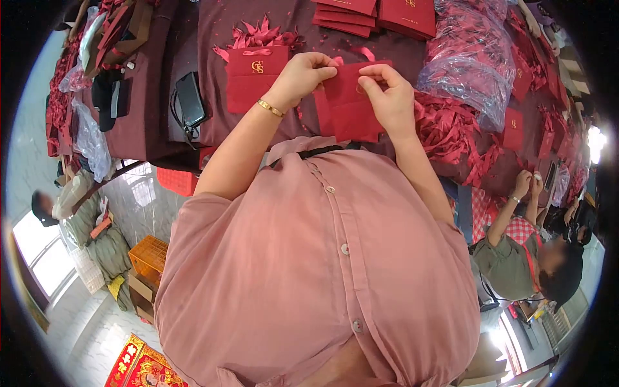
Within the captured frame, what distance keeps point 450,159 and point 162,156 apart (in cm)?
93.0

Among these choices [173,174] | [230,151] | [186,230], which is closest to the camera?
[186,230]

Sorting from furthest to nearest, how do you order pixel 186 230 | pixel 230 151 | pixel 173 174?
pixel 173 174 → pixel 230 151 → pixel 186 230

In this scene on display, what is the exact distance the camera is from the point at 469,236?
0.699 metres

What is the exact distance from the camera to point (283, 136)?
1.589 ft

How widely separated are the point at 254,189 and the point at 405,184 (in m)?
0.216

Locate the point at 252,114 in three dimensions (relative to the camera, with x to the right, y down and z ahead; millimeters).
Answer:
(-80, -109, 255)

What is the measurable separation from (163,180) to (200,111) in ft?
2.502

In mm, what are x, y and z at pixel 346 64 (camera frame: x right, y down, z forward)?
(64, -220, 284)

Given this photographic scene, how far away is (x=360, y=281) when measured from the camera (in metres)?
0.156

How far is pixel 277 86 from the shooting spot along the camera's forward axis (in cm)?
24.8

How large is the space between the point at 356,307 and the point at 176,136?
0.648 metres

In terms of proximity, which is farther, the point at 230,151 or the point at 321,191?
the point at 230,151

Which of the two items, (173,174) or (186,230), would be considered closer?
(186,230)

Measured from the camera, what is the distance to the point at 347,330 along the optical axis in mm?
127

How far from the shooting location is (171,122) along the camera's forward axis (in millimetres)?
488

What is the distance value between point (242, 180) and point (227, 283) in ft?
0.531

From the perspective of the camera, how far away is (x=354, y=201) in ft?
0.713

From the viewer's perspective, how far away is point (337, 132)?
0.341m

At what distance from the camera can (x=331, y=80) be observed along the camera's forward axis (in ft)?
0.959

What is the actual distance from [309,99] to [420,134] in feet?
0.966

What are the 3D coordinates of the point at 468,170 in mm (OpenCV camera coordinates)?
(500, -70, 470)
